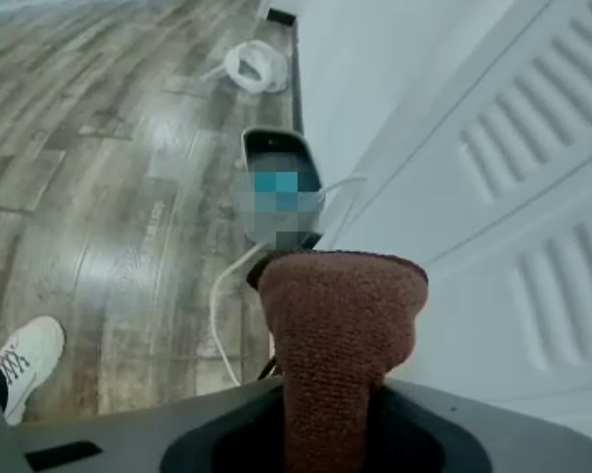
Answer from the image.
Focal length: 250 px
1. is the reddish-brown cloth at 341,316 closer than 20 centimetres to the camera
yes
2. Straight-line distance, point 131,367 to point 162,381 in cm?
7.1 centimetres
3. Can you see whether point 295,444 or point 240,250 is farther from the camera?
point 240,250
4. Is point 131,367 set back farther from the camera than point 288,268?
yes
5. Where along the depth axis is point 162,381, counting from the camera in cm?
44.2 centimetres
